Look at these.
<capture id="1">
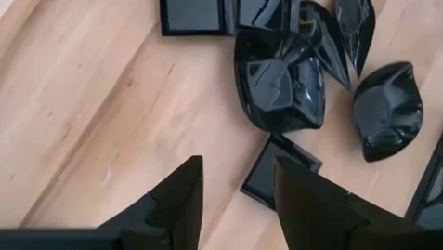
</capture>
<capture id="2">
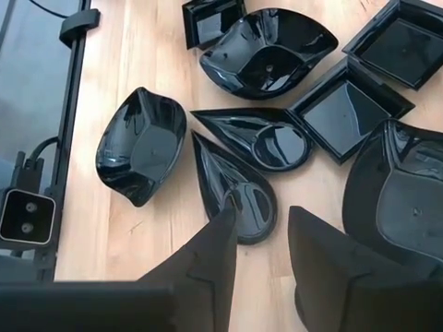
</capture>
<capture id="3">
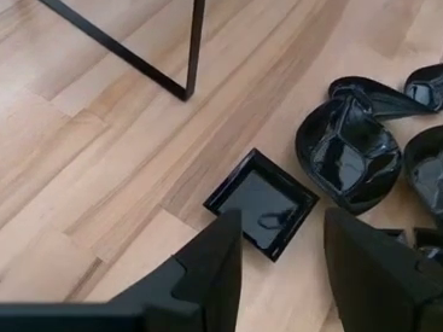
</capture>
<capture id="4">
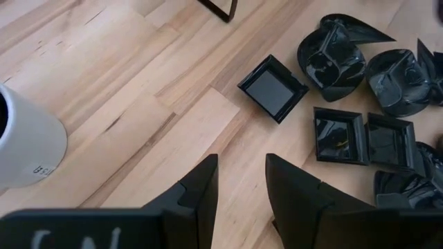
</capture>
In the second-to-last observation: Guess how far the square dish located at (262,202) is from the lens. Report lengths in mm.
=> About 283 millimetres from the camera.
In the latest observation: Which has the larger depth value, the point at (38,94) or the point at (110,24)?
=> I think the point at (110,24).
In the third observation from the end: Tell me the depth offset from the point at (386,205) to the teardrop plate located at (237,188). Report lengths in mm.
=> 52 millimetres farther.
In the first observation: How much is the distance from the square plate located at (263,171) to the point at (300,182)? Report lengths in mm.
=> Somewhere around 194 millimetres.
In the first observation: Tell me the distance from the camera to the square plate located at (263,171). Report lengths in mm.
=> The camera is 274 millimetres from the square plate located at (263,171).
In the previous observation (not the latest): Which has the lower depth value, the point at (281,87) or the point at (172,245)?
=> Should be the point at (172,245).
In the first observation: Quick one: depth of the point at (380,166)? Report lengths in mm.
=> About 329 millimetres from the camera.
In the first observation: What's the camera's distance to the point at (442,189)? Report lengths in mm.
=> Maybe 346 millimetres.
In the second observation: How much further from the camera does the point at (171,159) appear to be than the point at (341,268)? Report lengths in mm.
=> Depth difference is 175 millimetres.
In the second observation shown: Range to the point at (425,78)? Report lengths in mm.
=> I'd estimate 192 millimetres.
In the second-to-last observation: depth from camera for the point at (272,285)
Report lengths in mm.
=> About 264 millimetres.
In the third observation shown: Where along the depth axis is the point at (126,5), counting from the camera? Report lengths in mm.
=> Estimated at 363 millimetres.
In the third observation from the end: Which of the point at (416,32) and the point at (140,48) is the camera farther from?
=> The point at (140,48) sits farther back.
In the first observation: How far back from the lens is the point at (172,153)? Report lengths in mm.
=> Somewhere near 256 millimetres.
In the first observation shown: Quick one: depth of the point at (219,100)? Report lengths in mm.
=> 268 millimetres.
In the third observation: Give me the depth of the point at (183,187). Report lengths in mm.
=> 287 millimetres or so.
